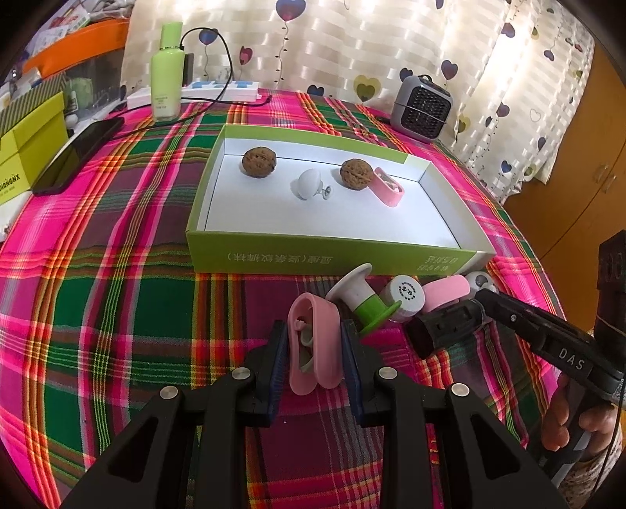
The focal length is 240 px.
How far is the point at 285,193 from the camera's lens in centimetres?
19.7

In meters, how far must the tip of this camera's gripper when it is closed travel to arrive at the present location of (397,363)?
0.057

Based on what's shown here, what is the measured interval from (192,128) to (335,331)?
0.294m

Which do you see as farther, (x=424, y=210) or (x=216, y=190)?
(x=424, y=210)

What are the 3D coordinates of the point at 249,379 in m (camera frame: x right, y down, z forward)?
(-0.022, 0.040, 0.076)

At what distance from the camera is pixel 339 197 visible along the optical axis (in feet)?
0.693

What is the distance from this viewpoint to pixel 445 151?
1.462 ft

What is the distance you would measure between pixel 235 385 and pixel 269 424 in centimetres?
1.8

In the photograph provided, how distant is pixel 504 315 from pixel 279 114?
37.9 centimetres

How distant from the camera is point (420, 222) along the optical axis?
224 millimetres

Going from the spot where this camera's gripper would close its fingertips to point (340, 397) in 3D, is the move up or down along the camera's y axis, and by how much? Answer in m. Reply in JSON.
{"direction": "down", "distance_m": 0.034}

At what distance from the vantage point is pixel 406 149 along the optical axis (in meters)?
0.354

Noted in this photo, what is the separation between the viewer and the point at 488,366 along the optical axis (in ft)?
0.467

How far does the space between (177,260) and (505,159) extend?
1044 mm

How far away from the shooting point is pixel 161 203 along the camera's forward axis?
0.160 m

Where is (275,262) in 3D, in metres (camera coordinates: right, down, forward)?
(-0.021, -0.002, 0.137)

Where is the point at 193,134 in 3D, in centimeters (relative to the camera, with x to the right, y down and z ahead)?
(-14.4, -15.7, 23.3)

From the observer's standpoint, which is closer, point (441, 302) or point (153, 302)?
point (153, 302)

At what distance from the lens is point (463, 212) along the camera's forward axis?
21.1 cm

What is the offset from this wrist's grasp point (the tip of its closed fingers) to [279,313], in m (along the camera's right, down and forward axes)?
(-0.019, -0.008, 0.004)

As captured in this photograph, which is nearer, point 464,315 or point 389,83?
point 464,315

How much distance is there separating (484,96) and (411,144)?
1.461ft

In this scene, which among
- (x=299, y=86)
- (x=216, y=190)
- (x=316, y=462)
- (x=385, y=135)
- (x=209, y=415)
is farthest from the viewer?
(x=299, y=86)

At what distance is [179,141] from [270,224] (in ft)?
0.557

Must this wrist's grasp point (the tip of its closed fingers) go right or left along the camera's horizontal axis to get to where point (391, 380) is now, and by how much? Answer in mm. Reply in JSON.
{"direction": "right", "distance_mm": 27}

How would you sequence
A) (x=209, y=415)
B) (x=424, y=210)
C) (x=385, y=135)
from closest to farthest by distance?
(x=209, y=415)
(x=424, y=210)
(x=385, y=135)

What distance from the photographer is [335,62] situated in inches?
16.17
